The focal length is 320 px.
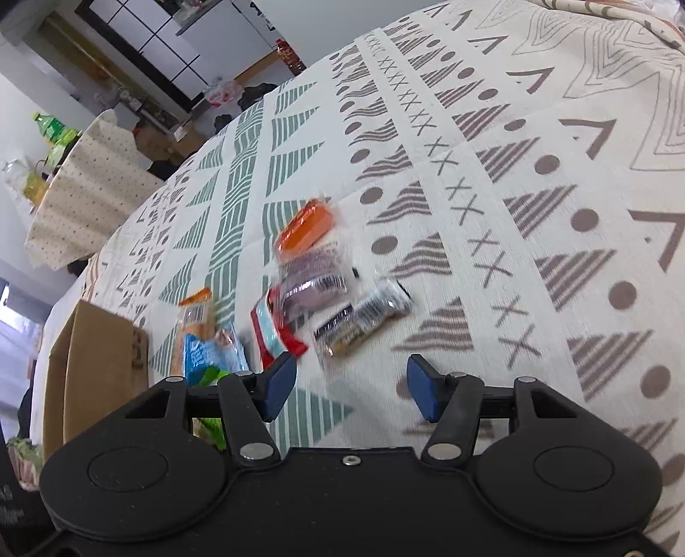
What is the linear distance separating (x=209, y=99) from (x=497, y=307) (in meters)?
2.651

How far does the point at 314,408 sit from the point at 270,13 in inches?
55.86

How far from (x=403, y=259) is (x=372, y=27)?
1.362 meters

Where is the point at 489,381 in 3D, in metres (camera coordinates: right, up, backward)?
(0.064, -0.046, -0.133)

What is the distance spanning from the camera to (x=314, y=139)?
11.98 inches

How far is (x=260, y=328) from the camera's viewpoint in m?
0.206

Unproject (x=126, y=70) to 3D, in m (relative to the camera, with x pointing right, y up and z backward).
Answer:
(-2.189, 2.060, -2.004)

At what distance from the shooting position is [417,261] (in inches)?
7.24

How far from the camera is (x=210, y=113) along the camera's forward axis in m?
2.129

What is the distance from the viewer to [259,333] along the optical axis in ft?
0.682

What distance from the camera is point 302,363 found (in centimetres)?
19.2

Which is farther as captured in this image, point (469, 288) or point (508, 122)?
point (508, 122)

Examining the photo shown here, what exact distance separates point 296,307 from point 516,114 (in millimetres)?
205

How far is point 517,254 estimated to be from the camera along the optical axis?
0.152m

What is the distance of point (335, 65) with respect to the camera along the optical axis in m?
0.371

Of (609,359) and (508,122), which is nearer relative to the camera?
(609,359)

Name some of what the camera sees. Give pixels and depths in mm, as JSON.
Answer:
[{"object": "patterned desk cloth", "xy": [535, 214], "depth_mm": 153}, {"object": "purple packet", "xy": [311, 274], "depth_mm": 193}]

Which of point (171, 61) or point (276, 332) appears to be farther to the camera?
point (171, 61)
